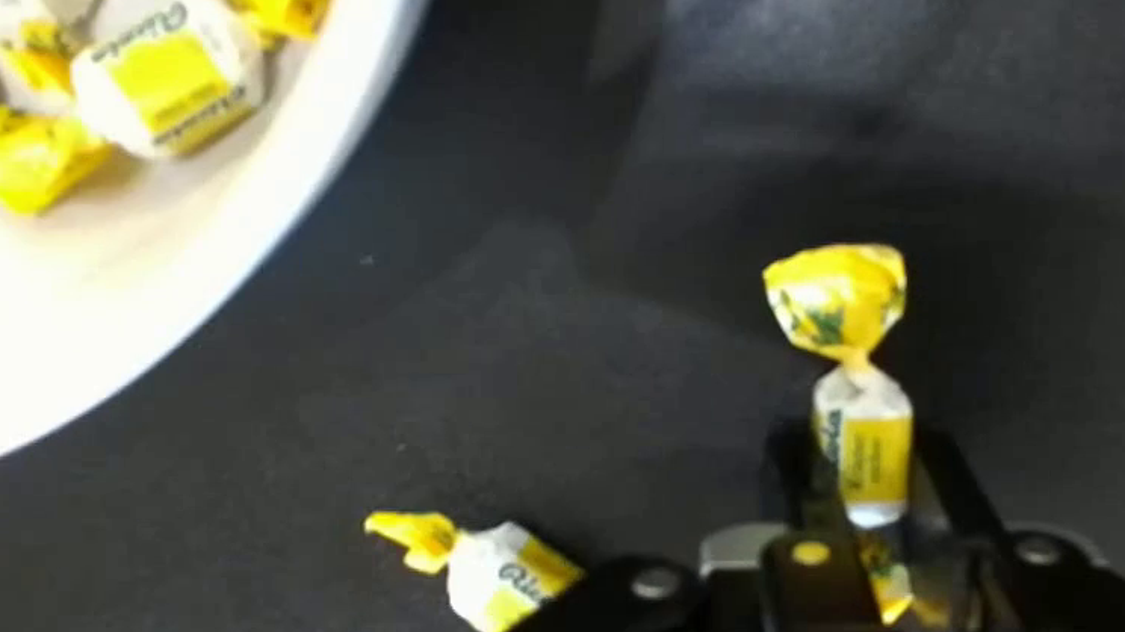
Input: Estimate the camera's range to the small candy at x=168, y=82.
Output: The depth is 147 millimeters.
